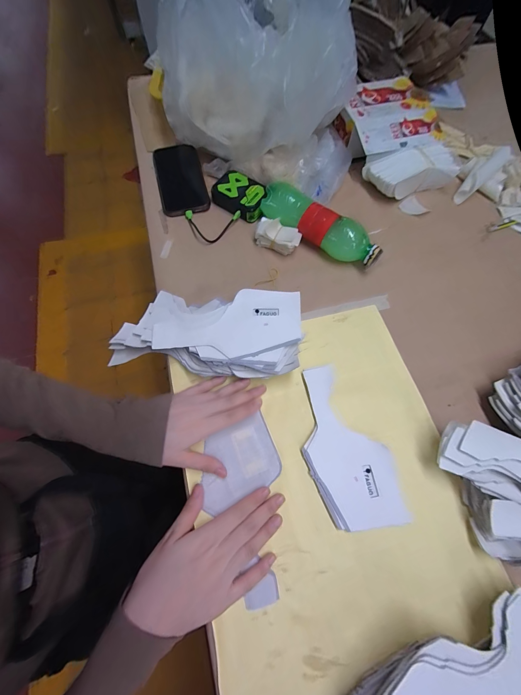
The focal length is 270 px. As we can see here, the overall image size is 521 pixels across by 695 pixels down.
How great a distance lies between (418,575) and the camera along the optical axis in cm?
28.8

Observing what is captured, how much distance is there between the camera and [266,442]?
1.102ft

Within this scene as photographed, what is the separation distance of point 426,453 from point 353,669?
0.734ft

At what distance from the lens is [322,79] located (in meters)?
0.348

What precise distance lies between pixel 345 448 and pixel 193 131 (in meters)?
0.549

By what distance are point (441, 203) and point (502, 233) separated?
0.112 metres

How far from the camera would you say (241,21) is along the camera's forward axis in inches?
12.74

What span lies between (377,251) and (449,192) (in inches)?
9.64

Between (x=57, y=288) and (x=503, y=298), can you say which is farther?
(x=57, y=288)

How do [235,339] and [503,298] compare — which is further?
[503,298]

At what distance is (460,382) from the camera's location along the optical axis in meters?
0.370

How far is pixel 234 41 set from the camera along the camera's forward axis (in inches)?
13.61

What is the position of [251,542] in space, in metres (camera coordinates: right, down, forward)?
(-0.009, 0.205, 0.289)

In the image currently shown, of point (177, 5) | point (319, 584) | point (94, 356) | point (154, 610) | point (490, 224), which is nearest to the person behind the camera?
point (154, 610)

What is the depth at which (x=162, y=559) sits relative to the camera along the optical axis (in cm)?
26.8

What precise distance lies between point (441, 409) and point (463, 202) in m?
0.391

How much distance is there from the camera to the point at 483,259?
1.488 feet

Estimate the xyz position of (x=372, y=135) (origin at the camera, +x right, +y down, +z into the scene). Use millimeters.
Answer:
(192, -363, 470)

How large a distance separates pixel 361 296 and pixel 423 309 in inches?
3.74

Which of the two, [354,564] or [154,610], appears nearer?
[154,610]

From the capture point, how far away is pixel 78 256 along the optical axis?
4.033 feet

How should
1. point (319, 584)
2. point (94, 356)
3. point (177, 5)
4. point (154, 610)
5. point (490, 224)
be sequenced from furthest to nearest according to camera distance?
point (94, 356) > point (490, 224) > point (177, 5) > point (319, 584) > point (154, 610)

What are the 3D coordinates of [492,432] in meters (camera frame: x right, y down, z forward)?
(0.241, 0.089, 0.285)
